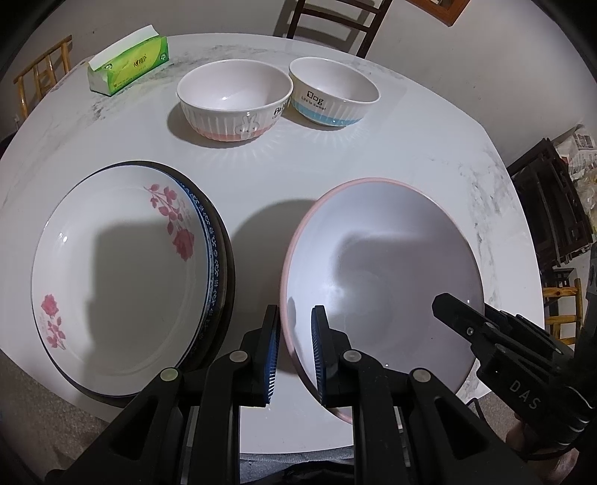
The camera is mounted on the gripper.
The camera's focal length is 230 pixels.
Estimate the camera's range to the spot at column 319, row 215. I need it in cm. 13.0 centimeters.
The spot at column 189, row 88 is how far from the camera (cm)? 17.0 centimeters.
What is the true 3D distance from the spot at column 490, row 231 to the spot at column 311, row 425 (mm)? 389 millimeters.
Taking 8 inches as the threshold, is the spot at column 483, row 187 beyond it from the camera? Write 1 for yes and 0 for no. 1
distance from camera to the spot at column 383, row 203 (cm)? 15.3 centimeters.
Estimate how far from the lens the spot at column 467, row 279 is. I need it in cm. 14.1 centimeters.
